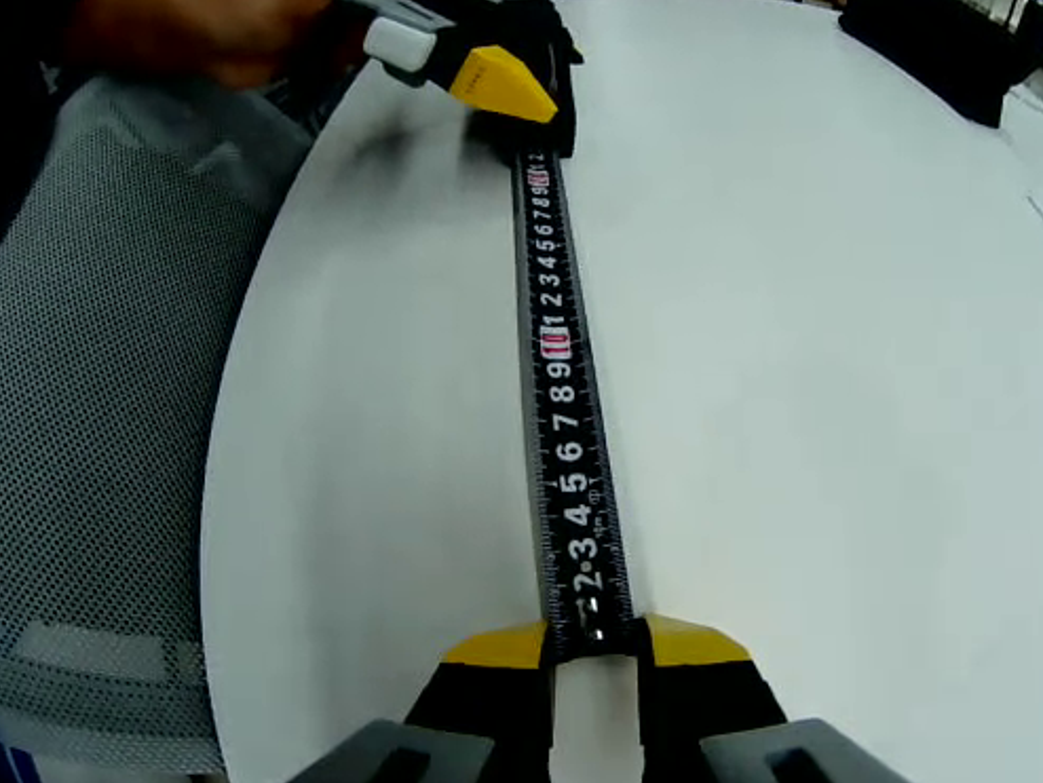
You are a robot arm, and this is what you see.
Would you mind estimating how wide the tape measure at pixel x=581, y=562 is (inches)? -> 0.9 inches
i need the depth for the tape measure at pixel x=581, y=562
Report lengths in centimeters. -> 11.9 centimeters
